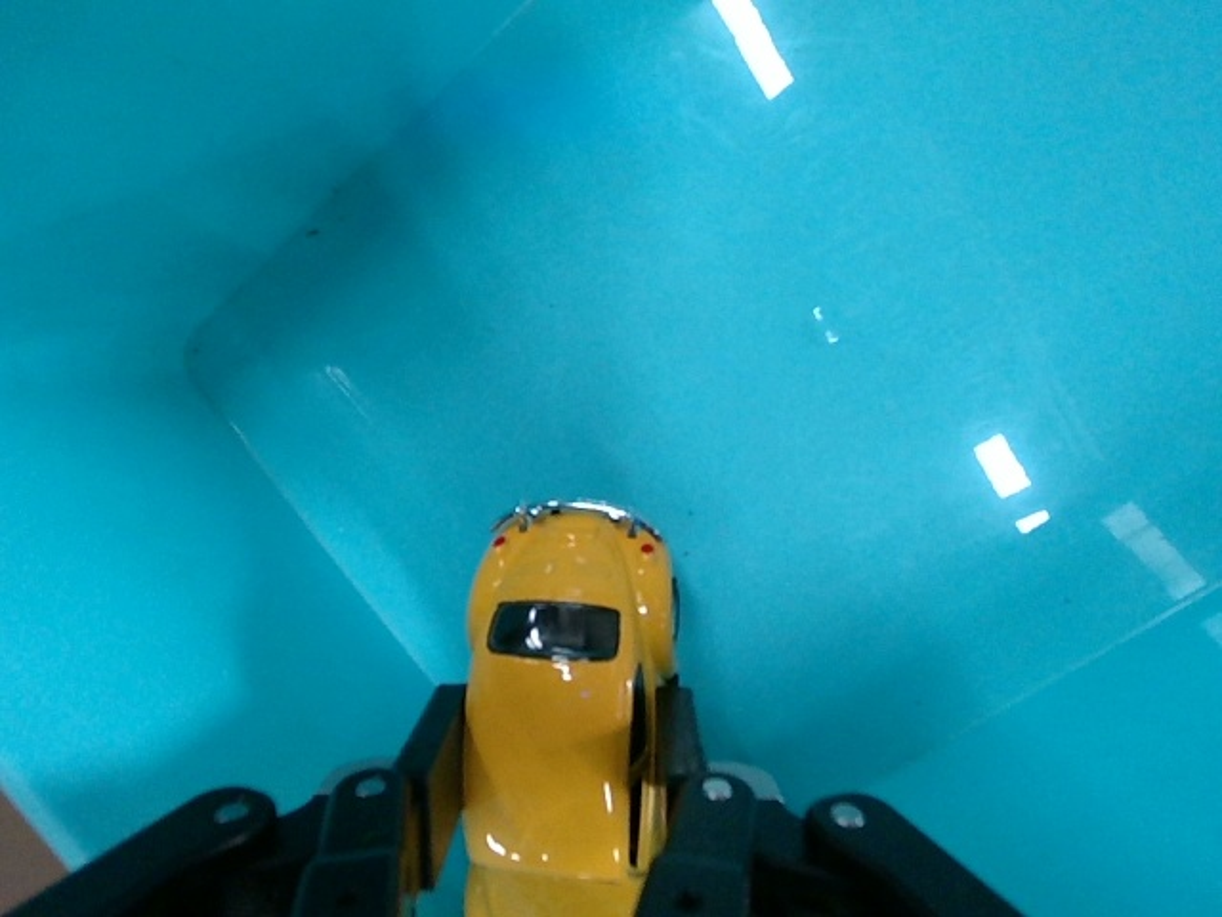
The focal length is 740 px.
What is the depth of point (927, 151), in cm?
17.4
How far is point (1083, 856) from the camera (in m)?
0.137
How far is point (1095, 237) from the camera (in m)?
0.171
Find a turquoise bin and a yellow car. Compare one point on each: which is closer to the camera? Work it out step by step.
Turquoise bin: at (842, 287), depth ≈ 18.2 cm
Yellow car: at (575, 597), depth ≈ 14.1 cm
Depths: 14.1 < 18.2
Answer: yellow car
